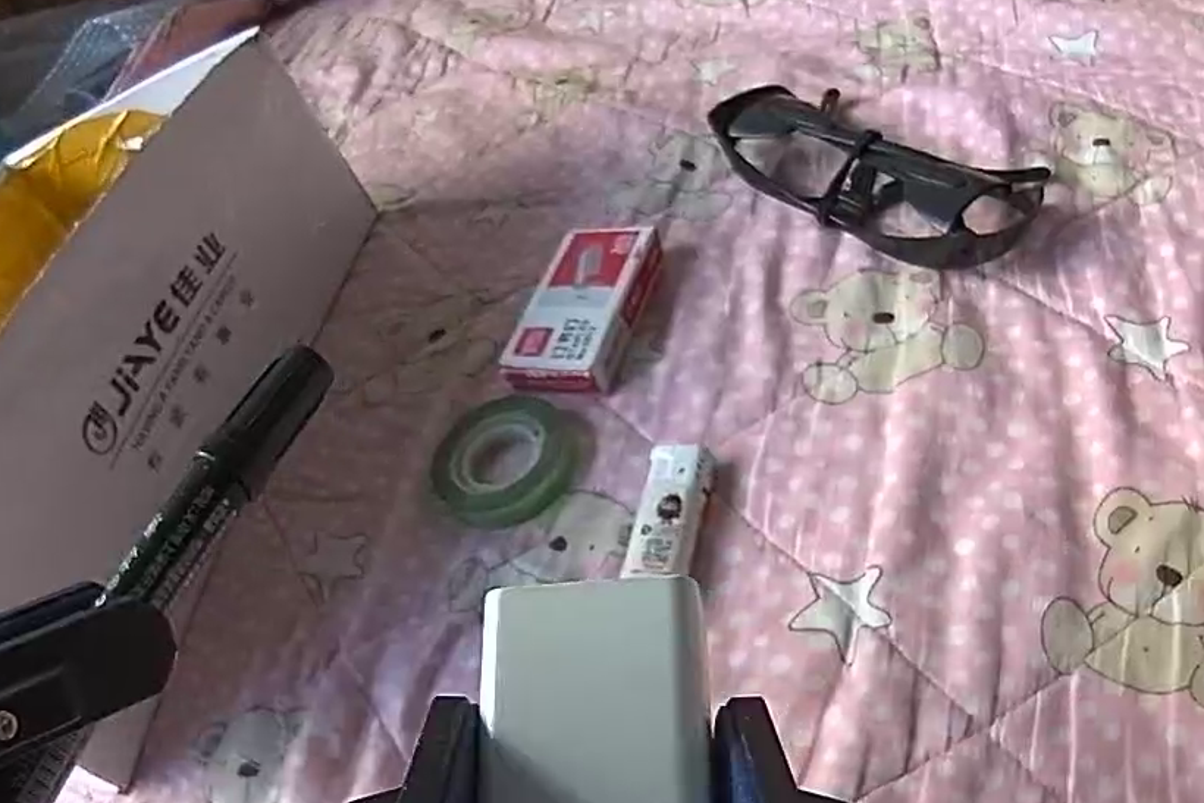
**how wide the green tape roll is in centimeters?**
5.0 centimeters

